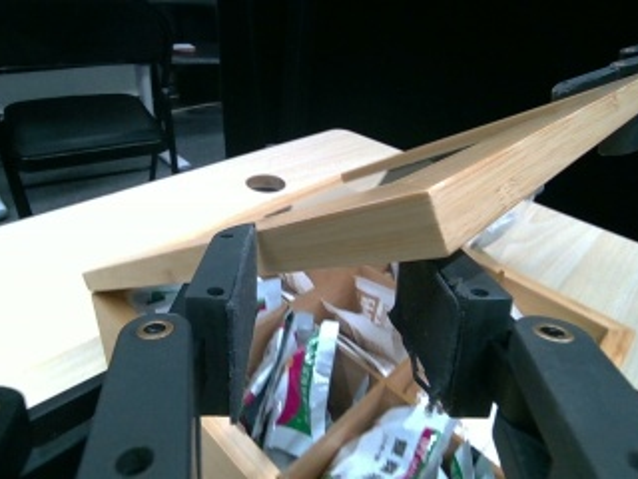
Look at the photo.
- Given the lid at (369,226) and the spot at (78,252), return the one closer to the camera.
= lid at (369,226)
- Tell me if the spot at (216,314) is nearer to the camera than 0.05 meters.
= no
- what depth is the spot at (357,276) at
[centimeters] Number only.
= 28.6
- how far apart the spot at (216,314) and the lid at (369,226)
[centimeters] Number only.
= 3.5
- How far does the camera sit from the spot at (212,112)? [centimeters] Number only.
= 258.1
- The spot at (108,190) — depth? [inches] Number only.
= 67.2
